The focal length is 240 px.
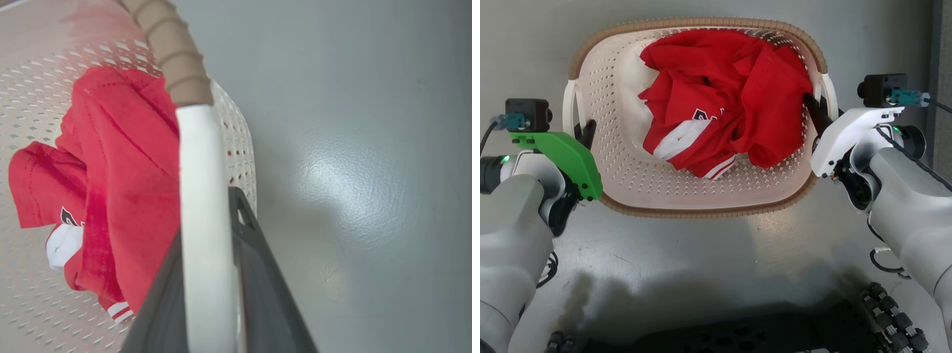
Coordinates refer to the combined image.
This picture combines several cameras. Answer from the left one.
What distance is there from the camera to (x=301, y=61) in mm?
209

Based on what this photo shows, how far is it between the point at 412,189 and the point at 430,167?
20 millimetres

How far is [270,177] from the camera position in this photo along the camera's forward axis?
0.218 m

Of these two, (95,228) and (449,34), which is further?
(449,34)

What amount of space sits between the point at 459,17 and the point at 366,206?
15.0 centimetres

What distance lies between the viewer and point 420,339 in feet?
0.621

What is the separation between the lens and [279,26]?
21.3 cm

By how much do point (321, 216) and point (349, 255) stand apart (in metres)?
0.037

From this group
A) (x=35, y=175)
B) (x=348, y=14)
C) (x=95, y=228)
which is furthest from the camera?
(x=348, y=14)

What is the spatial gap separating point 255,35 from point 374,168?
5.99 inches

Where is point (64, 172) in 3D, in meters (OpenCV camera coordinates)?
(-0.131, -0.003, 0.170)

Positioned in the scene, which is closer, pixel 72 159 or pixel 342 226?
pixel 72 159

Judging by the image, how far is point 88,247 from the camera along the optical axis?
14.6 cm

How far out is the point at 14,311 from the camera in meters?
0.185

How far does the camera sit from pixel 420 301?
18.9 cm

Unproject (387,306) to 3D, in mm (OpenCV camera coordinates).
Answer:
(117, 100, 195)

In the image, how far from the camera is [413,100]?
0.188 meters
